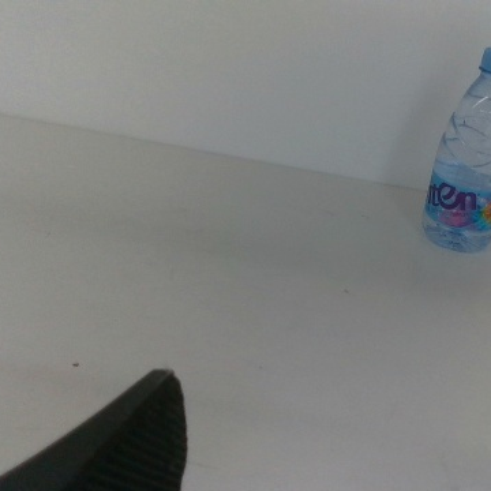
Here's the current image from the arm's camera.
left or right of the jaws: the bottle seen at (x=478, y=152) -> right
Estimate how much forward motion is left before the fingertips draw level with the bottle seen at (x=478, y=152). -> 0.394 metres
